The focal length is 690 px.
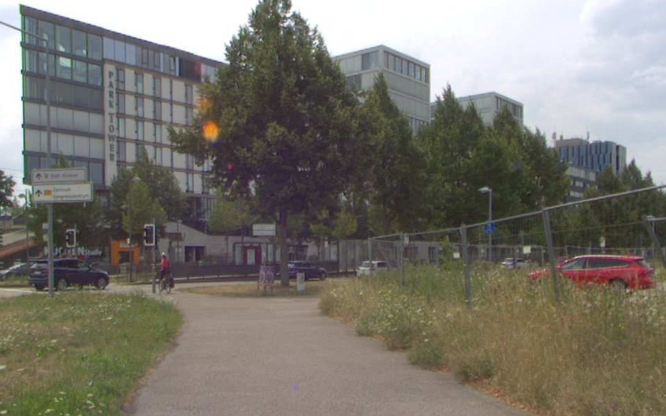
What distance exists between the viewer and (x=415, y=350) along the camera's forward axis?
10324mm

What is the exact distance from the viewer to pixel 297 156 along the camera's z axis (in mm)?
30190

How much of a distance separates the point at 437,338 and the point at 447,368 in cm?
115

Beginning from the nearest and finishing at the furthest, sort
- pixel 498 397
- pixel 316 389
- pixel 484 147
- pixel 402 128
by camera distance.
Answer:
pixel 498 397
pixel 316 389
pixel 402 128
pixel 484 147

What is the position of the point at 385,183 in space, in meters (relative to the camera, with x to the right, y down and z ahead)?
(3.12, -1.37, 43.17)

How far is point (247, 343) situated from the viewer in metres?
11.9

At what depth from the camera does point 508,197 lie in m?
47.7

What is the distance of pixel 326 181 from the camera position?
3113 centimetres

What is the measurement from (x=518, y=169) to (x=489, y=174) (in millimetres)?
2144

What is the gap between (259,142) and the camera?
29.2m

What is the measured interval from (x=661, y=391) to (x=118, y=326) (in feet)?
33.9

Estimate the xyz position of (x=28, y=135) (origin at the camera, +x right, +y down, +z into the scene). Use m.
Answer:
(-34.36, -8.03, 75.27)

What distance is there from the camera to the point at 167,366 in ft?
31.2

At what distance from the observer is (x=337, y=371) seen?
28.7ft

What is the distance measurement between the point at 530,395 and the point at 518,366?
0.56 metres

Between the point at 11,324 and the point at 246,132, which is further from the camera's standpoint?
the point at 246,132

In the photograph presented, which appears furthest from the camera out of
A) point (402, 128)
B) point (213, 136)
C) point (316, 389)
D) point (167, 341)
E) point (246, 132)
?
point (402, 128)

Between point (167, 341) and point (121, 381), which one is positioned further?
point (167, 341)

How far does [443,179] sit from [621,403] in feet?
138

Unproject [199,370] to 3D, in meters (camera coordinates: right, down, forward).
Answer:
(-1.79, 2.10, 8.92)

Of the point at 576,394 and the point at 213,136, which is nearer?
the point at 576,394

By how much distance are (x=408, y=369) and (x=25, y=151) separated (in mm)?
75156

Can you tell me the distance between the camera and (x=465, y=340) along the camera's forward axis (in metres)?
8.21
